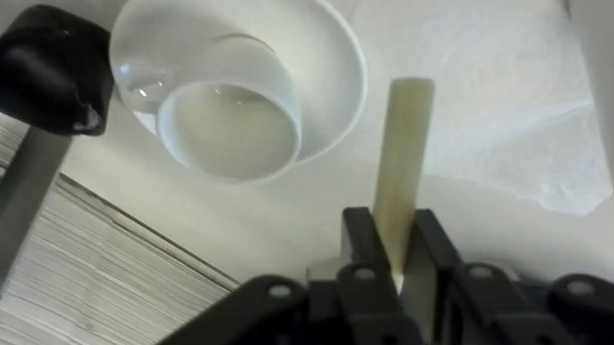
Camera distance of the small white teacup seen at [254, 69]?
0.255 m
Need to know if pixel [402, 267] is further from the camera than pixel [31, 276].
No
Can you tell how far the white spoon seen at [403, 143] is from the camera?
0.162 m
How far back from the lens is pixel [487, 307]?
0.115 m
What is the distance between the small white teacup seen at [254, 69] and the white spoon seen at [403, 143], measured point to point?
0.111 m
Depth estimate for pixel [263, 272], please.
0.449 m
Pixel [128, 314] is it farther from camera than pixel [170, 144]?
Yes
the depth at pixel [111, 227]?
0.400 m
